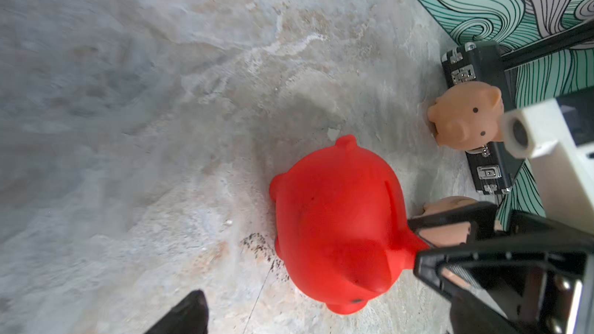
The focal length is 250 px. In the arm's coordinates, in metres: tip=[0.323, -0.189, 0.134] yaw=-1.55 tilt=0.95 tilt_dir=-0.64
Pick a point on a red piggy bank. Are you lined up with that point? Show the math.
Red piggy bank: pixel (346, 246)
Spot straight below the gripper: (219, 259)
Gap right in the image ~ 0.049 m
Gap up in the image ~ 0.012 m
Image right, in the arm's axes = (cos(yaw), sin(yaw)) = (cos(-1.55), sin(-1.55)) = (0.021, -1.000)
Image up, in the arm's axes = (-sin(yaw), cos(yaw)) = (1.000, 0.021)
Move = gap right * image right + gap up * image up = 0.049 * (0.021, -1.000) + 0.012 * (1.000, 0.021) = (0.013, -0.049) m
Target = tip + move = (0.323, -0.189) + (0.013, -0.049) = (0.336, -0.238) m
Distance to move = sqrt(0.013**2 + (-0.049)**2) = 0.051 m
Lined up (within 0.02 m)? 0.051 >= 0.02, so no
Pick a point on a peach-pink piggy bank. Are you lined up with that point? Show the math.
Peach-pink piggy bank: pixel (464, 113)
Spot straight below the gripper: (219, 259)
Gap right in the image ~ 0.332 m
Gap up in the image ~ 0.178 m
Image right, in the arm's axes = (cos(yaw), sin(yaw)) = (cos(-1.55), sin(-1.55)) = (0.021, -1.000)
Image up, in the arm's axes = (-sin(yaw), cos(yaw)) = (1.000, 0.021)
Move = gap right * image right + gap up * image up = 0.332 * (0.021, -1.000) + 0.178 * (1.000, 0.021) = (0.185, -0.328) m
Target = tip + move = (0.323, -0.189) + (0.185, -0.328) = (0.508, -0.517) m
Distance to move = sqrt(0.185**2 + (-0.328)**2) = 0.377 m
Lined up (within 0.02 m)? 0.377 >= 0.02, so no
